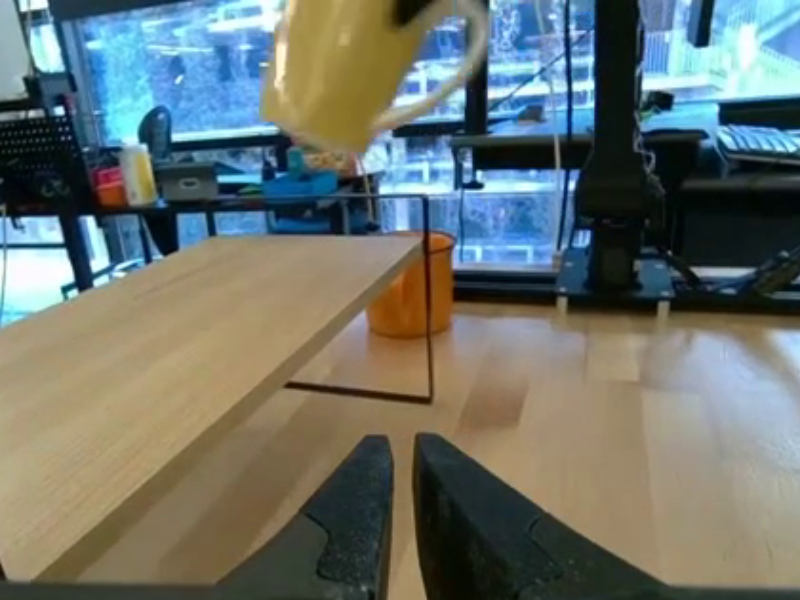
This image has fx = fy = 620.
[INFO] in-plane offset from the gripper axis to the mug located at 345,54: left: 0.3 inches / up: 3.7 inches
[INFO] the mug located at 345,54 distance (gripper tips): 12.4 inches
